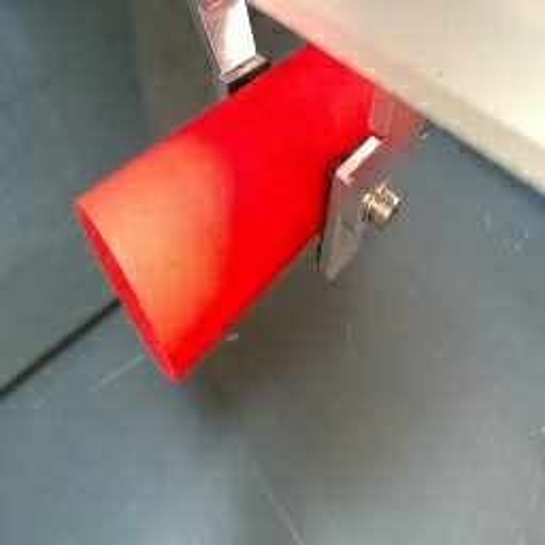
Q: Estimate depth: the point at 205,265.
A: approx. 97 mm
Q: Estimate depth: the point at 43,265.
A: approx. 166 mm
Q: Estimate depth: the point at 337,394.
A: approx. 169 mm
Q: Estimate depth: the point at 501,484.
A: approx. 151 mm
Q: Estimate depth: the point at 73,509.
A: approx. 144 mm
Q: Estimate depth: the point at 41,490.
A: approx. 147 mm
